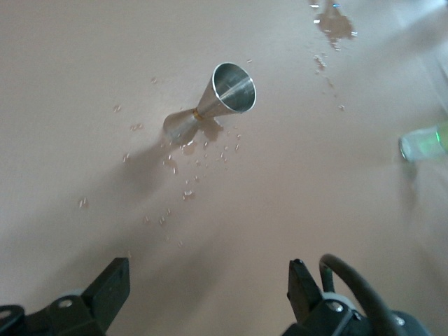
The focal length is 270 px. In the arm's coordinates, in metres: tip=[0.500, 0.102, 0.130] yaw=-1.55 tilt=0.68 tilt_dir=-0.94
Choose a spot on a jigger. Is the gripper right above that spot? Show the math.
Jigger: pixel (231, 94)
Spot straight below the gripper: (142, 264)
Gap right in the image ≈ 0.046 m
Gap up in the image ≈ 0.157 m
Image right, in the arm's axes = (cos(yaw), sin(yaw)) = (cos(-1.55), sin(-1.55)) = (0.021, -1.000)
Image up, in the arm's axes = (-sin(yaw), cos(yaw)) = (1.000, 0.021)
Move = gap right · image right + gap up · image up = 0.046 · (0.021, -1.000) + 0.157 · (1.000, 0.021) = (0.158, -0.043) m
New position = tip + move = (0.500, 0.102) + (0.158, -0.043) = (0.658, 0.059) m
Length of the move = √(0.158² + (-0.043)²) = 0.164 m
Lined up (within 0.02 m)? 0.164 ≥ 0.02, so no
